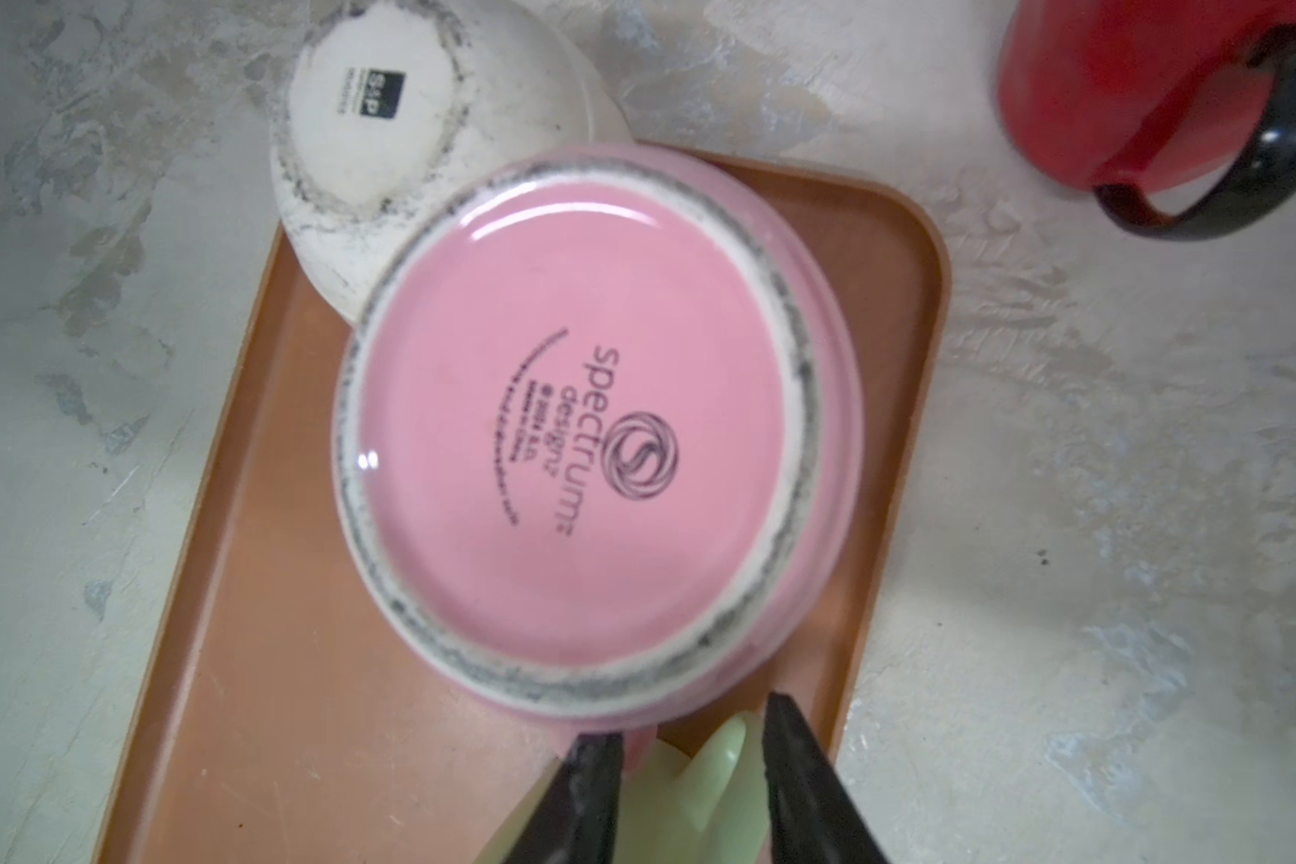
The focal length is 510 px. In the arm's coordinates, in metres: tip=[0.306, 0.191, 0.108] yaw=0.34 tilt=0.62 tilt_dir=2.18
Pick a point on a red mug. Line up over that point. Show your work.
Red mug: pixel (1137, 94)
Where the gripper would land: (736, 627)
Gap right in the image: about 0.113 m
Gap up in the image: about 0.139 m
Image right, in the arm's axes = (cos(yaw), sin(yaw)) = (cos(0.34), sin(0.34)) = (0.943, 0.333)
Image up, in the arm's axes = (-sin(yaw), cos(yaw)) = (-0.333, 0.943)
Move = gap right * image right + gap up * image up = 0.113 * (0.943, 0.333) + 0.139 * (-0.333, 0.943) = (0.060, 0.169) m
New position = tip + move = (0.306, 0.191) + (0.060, 0.169) = (0.366, 0.360) m
Length of the move = sqrt(0.060^2 + 0.169^2) = 0.179 m
Lined up before moving (within 0.02 m)? 0.179 >= 0.02, so no
